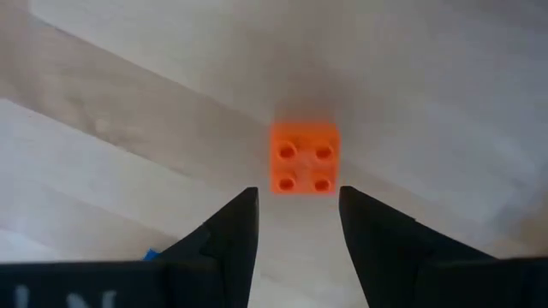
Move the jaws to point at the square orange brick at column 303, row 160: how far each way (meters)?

Right 0.004 m / up 0.007 m.

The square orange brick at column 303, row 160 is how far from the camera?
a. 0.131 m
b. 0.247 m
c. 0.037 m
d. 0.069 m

a. 0.131 m

